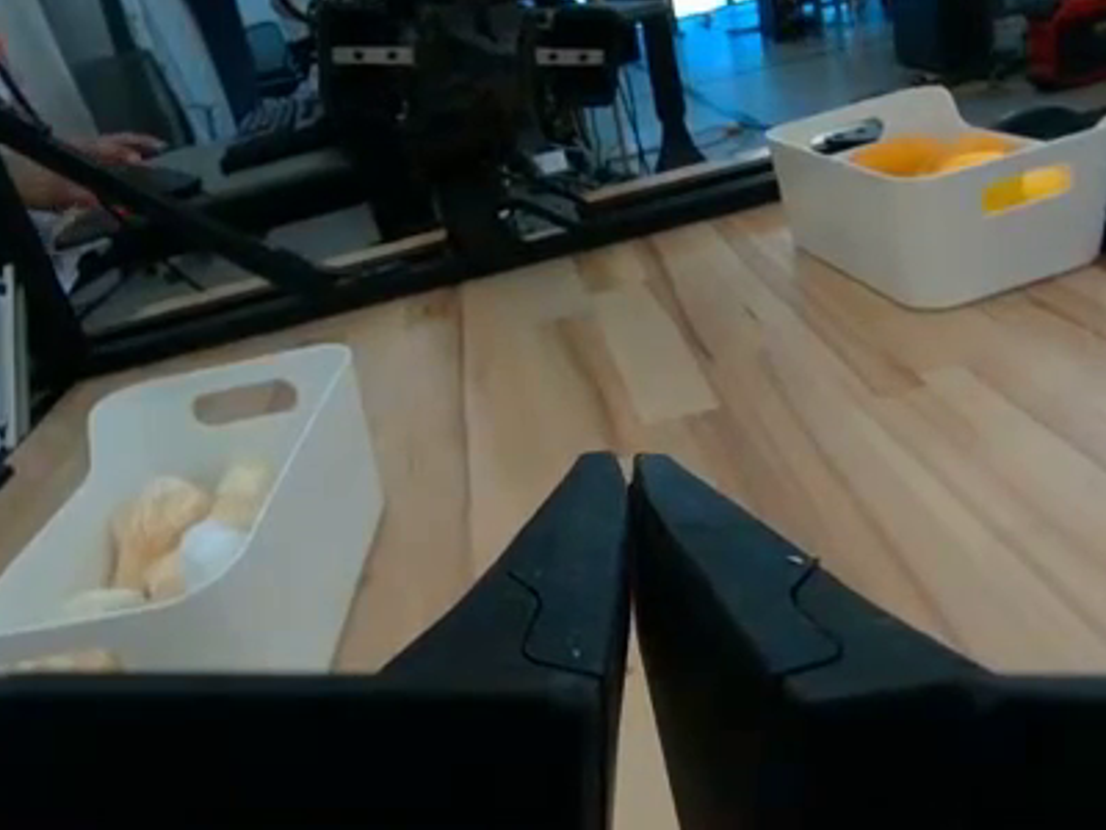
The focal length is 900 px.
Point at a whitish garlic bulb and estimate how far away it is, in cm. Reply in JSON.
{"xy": [172, 502], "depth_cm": 42.1}
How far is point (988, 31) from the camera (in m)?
4.17
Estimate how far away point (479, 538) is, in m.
0.41
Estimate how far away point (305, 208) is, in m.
1.08
